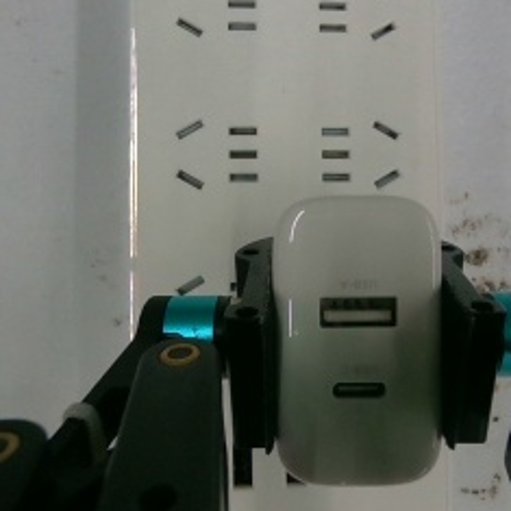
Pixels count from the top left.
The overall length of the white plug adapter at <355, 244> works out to 52mm.
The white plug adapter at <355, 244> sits 85mm from the camera.
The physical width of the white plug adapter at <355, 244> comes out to 28mm.
